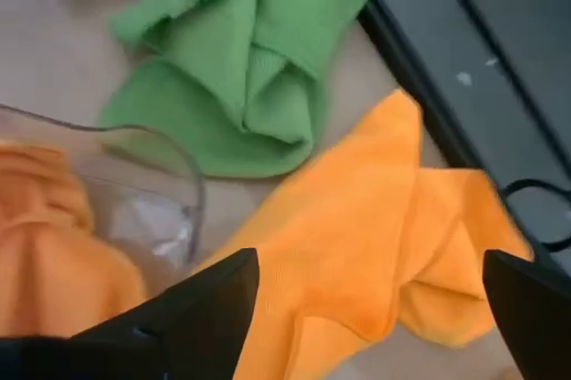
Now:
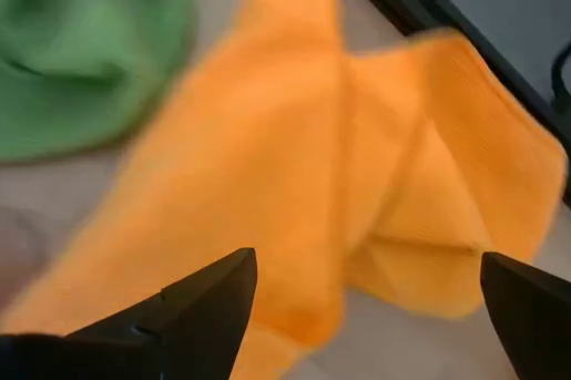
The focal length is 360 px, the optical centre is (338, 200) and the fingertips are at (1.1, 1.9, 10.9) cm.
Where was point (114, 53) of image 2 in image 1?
[301, 131]
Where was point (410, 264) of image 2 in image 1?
[435, 302]
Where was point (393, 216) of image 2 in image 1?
[430, 270]
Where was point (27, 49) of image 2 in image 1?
[255, 117]
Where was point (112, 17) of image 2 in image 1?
[302, 110]
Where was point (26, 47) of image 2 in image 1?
[255, 116]
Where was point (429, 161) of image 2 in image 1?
[458, 241]
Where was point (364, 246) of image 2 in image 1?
[407, 286]
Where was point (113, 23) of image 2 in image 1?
[302, 114]
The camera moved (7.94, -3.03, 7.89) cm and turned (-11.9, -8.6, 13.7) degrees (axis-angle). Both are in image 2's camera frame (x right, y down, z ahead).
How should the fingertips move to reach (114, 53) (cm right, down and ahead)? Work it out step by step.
In image 1: (301, 131)
Lens distortion: small
With the camera's turn undone = (301, 131) rotated by (11.9, 8.6, -13.7) degrees = (329, 56)
Parallax in x = 329 - 114 = 215 px
Pixels from centre = 329 - 338 = -9 px
Depth = (focal length * move right - pixels from centre * move ahead) / parallax = (360 * 7.94 - (-9) * 7.89) / 215 = (2858.4 - (-71.01)) / 215 = 2929.41 / 215 = 13.6 cm
Right of the camera = (x - centre x) * depth / focal length = (114 - 338) * 13.6 / 360 = -8.5 cm
Down from the camera = (y - centre y) * depth / focal length = (53 - 200) * 13.6 / 360 = -5.6 cm
From the fingertips = (right, down, depth) - fingertips = (-8.5, -5.6, 13.6) - (1.1, 1.9, 10.9) = (-9.6, -7.5, 2.7) cm
Between the fingers? no
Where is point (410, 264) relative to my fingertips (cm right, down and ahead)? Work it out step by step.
In image 1: (435, 302)
Lens distortion: small
With the camera's turn undone = (435, 302) rotated by (11.9, 8.6, -13.7) degrees = (505, 196)
Parallax in x = 505 - 410 = 95 px
Pixels from centre = 505 - 338 = 167 px
Depth = (focal length * move right - pixels from centre * move ahead) / parallax = (360 * 7.94 - 167 * 7.89) / 95 = (2858.4 - 1317.63) / 95 = 1540.77 / 95 = 16.2 cm
Right of the camera = (x - centre x) * depth / focal length = (410 - 338) * 16.2 / 360 = 3.2 cm
Down from the camera = (y - centre y) * depth / focal length = (264 - 200) * 16.2 / 360 = 2.9 cm
From the fingertips = (right, down, depth) - fingertips = (3.2, 2.9, 16.2) - (1.1, 1.9, 10.9) = (2.1, 1.0, 5.3) cm
Between the fingers? no
